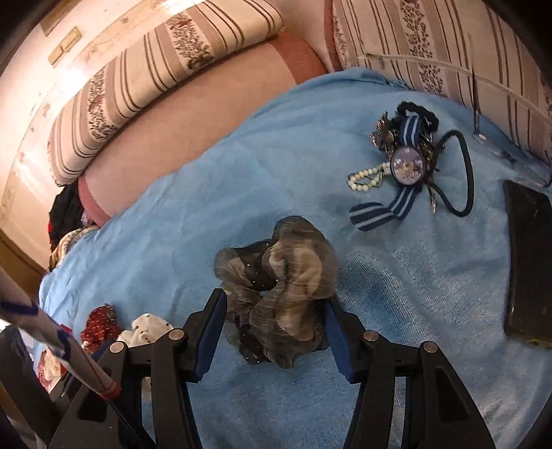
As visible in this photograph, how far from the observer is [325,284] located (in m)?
0.092

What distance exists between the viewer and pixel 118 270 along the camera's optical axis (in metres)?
0.282

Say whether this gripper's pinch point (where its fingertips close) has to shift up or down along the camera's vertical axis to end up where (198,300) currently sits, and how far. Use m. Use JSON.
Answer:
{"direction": "down", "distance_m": 0.024}

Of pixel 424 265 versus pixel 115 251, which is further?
pixel 115 251

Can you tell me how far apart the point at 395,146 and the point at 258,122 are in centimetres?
28.5

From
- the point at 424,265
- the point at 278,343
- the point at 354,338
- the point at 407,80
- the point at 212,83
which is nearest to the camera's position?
the point at 354,338

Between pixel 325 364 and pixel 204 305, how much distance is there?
0.402 feet

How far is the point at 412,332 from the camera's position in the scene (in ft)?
0.313

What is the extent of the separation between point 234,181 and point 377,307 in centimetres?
23.7

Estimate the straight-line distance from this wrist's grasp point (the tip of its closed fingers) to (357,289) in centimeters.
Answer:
5.6

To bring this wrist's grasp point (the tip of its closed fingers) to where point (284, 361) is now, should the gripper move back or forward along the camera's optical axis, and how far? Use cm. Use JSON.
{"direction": "back", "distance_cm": 2.9}

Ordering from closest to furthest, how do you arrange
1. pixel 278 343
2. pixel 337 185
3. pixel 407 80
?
1. pixel 278 343
2. pixel 337 185
3. pixel 407 80

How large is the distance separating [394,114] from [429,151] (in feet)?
0.317

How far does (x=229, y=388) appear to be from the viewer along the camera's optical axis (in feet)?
0.427

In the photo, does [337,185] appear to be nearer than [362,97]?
Yes

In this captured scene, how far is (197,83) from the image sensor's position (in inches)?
14.47

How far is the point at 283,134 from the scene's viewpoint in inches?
11.81

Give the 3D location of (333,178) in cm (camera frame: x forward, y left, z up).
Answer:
(21.0, -6.4, 6.3)

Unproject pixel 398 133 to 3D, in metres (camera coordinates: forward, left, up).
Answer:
(0.163, -0.124, 0.103)

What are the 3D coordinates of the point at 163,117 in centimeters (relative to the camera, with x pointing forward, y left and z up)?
(39.1, 25.8, 28.4)

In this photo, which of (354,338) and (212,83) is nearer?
(354,338)

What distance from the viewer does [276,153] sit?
0.274 m

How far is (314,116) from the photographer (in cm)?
29.7

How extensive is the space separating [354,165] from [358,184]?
0.031 m

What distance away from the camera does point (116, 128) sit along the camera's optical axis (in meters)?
0.351

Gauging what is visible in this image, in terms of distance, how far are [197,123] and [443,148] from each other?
0.473 meters

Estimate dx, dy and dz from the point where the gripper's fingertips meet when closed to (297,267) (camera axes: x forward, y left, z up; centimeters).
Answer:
(-3.5, -1.0, 2.3)
